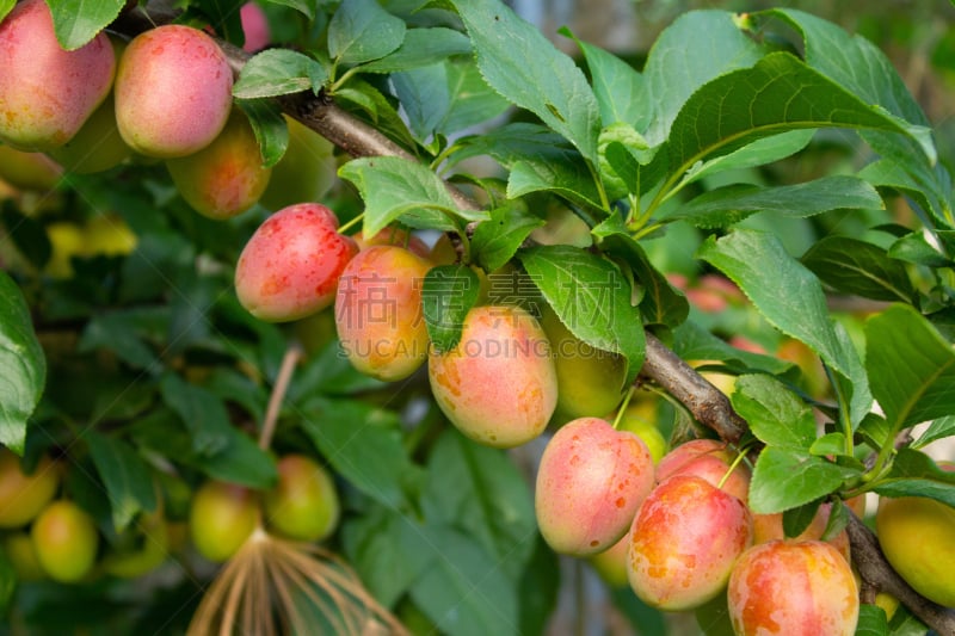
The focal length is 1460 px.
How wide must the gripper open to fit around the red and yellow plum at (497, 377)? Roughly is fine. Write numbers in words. four centimetres
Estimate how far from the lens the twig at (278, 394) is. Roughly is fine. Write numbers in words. seventy-one centimetres
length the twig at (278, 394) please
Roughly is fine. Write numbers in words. five centimetres
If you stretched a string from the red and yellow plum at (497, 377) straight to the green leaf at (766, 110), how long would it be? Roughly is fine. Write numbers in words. eleven centimetres
